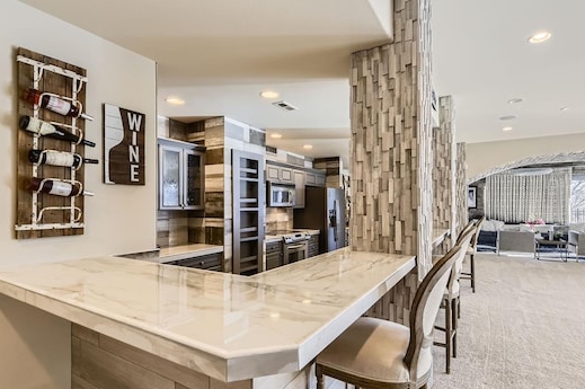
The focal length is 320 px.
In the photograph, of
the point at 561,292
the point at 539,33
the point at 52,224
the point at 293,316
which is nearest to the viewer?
the point at 293,316

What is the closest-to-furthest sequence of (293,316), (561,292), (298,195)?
(293,316) → (561,292) → (298,195)

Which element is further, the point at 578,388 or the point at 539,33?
the point at 539,33

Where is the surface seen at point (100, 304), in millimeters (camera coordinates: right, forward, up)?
(-600, 1028, -350)

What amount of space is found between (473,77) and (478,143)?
3908 millimetres

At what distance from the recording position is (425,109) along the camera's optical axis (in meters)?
2.04

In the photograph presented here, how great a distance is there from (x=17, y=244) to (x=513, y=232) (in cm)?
915

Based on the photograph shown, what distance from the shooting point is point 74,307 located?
1.05m

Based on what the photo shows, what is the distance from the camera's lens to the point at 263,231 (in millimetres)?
4464

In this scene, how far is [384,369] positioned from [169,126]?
381 cm

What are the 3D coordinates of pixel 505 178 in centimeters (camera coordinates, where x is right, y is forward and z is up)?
(751, 1064, 55)

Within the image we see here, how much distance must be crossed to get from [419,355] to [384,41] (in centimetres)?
176

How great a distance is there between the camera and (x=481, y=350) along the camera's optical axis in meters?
2.66

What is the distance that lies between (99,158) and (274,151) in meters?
4.15

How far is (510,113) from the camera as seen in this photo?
4516 millimetres

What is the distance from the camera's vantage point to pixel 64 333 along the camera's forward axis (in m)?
1.79

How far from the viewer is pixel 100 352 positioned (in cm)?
157

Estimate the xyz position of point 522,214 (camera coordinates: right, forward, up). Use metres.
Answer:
(7.99, 10.41, -0.71)

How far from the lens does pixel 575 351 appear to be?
8.46 feet

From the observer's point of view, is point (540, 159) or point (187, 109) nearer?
point (187, 109)

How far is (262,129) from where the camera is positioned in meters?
4.65

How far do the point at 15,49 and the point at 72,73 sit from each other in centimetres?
25

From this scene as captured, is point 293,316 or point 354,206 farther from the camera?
point 354,206
